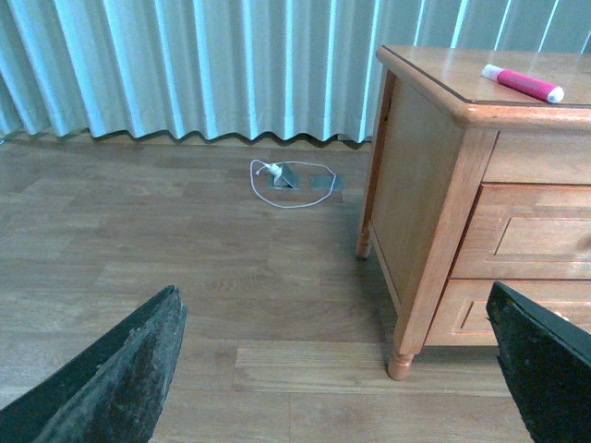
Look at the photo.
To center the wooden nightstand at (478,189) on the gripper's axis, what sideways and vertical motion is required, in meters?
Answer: 0.210 right, 0.114 down
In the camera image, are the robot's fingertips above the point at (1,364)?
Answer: yes
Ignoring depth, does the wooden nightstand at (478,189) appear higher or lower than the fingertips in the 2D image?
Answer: higher
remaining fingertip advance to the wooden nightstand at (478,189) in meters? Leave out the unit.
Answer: 0.323
